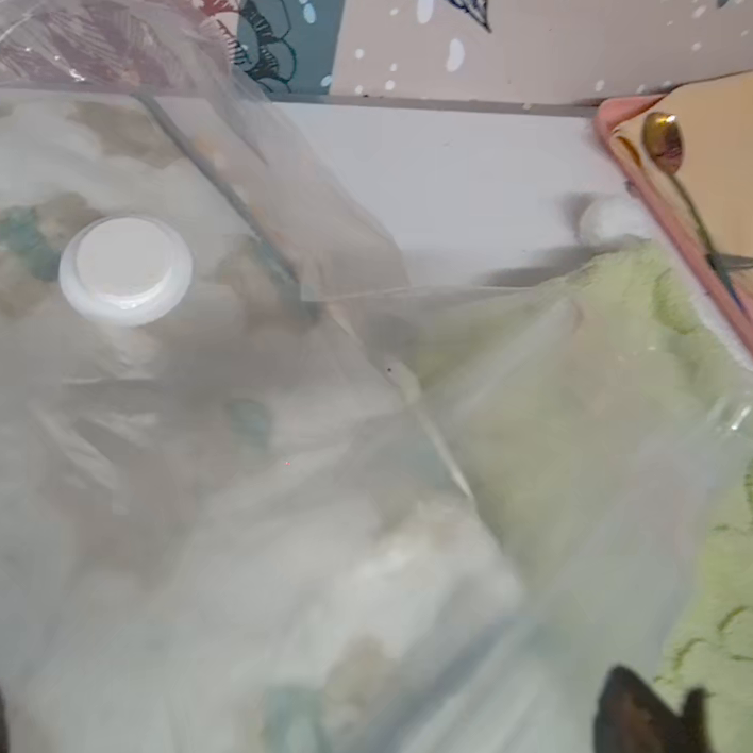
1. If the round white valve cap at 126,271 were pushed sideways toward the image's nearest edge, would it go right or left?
left
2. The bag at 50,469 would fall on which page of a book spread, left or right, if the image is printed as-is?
left
